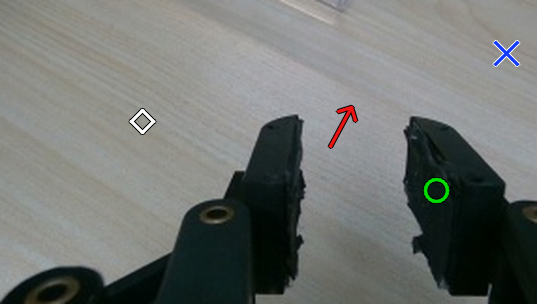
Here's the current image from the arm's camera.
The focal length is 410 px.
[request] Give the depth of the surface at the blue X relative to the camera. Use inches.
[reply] 6.2
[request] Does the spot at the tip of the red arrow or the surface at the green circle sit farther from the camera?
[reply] spot at the tip of the red arrow
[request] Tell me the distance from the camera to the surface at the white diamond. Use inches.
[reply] 6.5
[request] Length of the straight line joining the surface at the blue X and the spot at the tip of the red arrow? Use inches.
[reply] 2.8
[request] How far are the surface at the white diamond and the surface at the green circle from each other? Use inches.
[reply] 4.7
